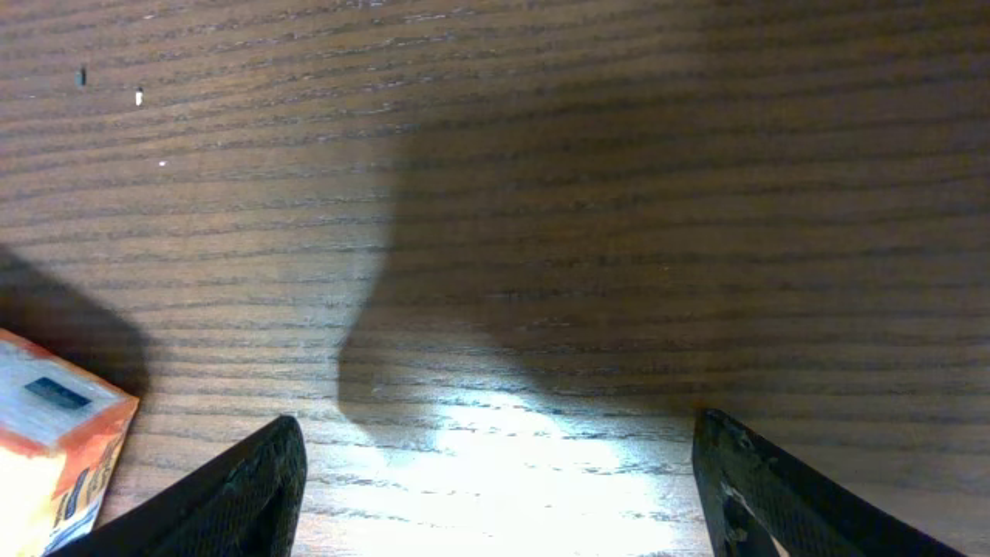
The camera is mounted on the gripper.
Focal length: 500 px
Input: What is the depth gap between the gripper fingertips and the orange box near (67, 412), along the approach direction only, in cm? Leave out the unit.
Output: 0.9
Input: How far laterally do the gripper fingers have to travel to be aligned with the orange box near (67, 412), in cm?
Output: left by 8.7
